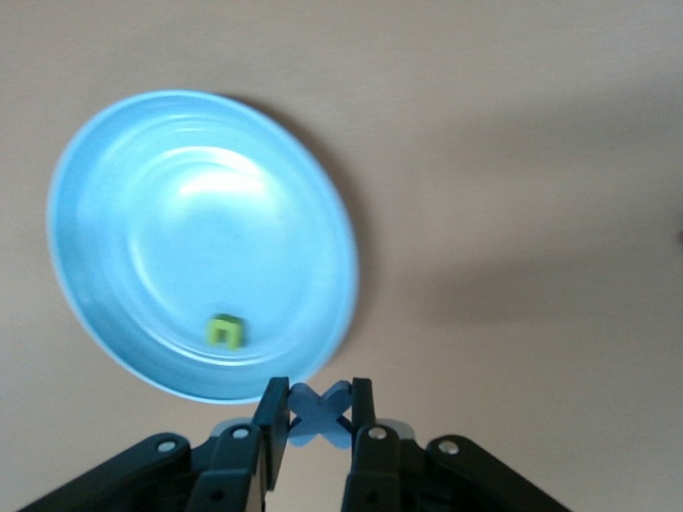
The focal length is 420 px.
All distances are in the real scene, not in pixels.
### Next, the distance between pixel (179, 79) and pixel (224, 252). Tell me briefly.
Just about 108 mm.

### How far from pixel (98, 218) is pixel (41, 399)? Tell me briefly.
Roughly 192 mm in a straight line.

### Which is at less depth: pixel (98, 218) or pixel (41, 399)? Tell me briefly.
Pixel (98, 218), by the look of it.

### Is pixel (176, 475) further back in the scene than pixel (218, 245)? Answer yes or no.
No

### how far away is pixel (494, 286) from the camera in this shot
Answer in a sentence.
The camera is 249 mm from pixel (494, 286).

### Estimate depth: pixel (224, 252). Answer in a sentence.
Pixel (224, 252) sits about 269 mm away.

### how far away is pixel (494, 286) from pixel (176, 475)
Tell me briefly.
About 200 mm, straight-line.

